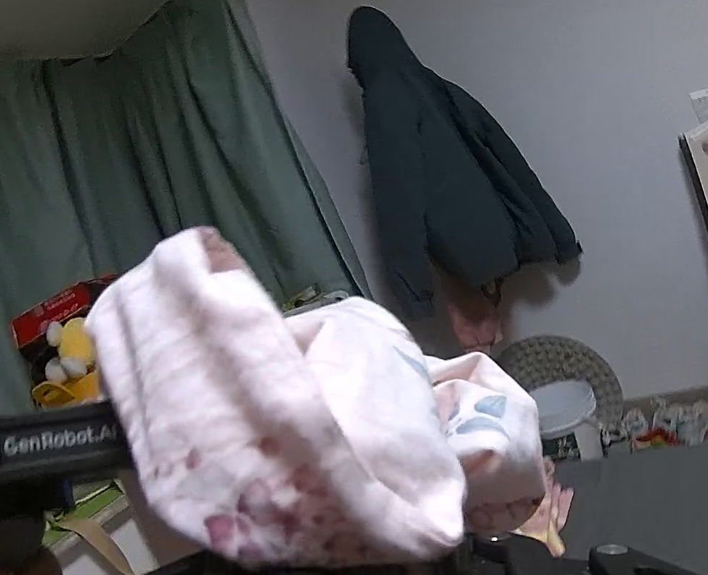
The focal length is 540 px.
pixel (459, 287) ↔ pixel (420, 292) distance (m): 0.19
pixel (68, 130) ↔ pixel (401, 118) distance (m): 1.07
pixel (452, 78) depth value (m): 1.70
pixel (649, 420) depth estimate (m): 1.45
range to pixel (459, 287) (m): 1.54
pixel (401, 118) depth estimate (m): 1.43
measured depth of pixel (590, 180) (m): 1.56
